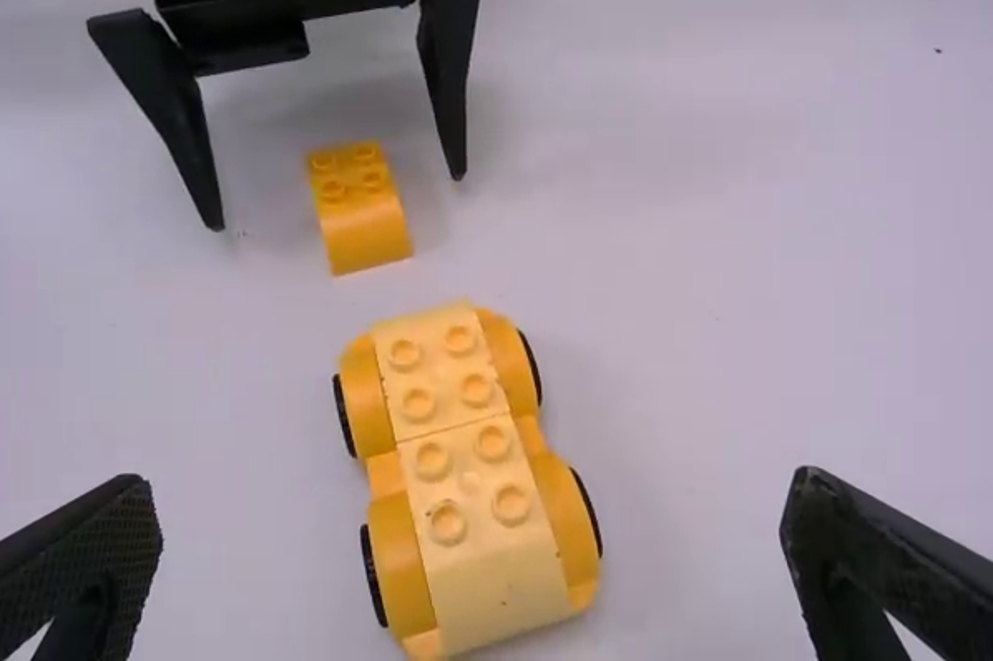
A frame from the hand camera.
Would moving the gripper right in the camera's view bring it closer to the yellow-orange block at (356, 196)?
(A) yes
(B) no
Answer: B
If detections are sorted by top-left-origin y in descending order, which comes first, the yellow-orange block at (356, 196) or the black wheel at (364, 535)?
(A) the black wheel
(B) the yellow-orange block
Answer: A
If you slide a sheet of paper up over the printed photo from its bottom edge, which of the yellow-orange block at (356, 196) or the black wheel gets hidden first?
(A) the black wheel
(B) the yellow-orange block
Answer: A
